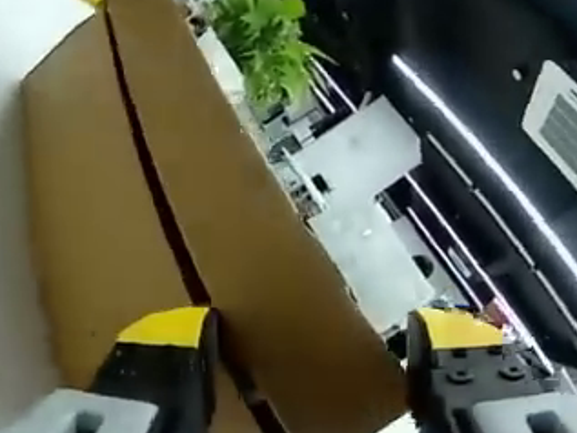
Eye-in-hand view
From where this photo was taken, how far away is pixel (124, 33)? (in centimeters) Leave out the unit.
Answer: 18.7
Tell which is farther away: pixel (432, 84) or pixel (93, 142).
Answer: pixel (432, 84)
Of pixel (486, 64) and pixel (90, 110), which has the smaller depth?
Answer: pixel (90, 110)
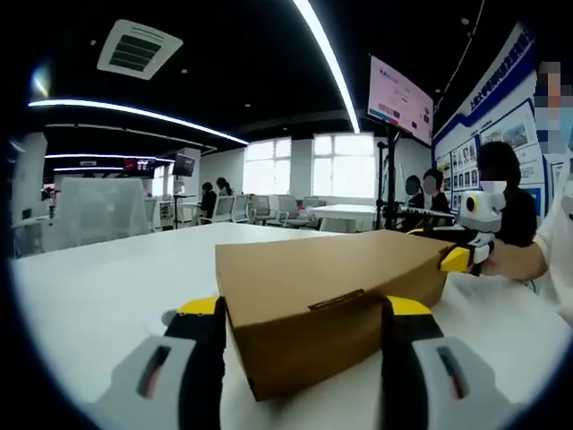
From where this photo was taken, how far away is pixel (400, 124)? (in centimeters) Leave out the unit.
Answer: 79.2
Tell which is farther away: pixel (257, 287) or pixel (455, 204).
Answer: pixel (455, 204)
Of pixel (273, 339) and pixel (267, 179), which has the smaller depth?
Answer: pixel (273, 339)
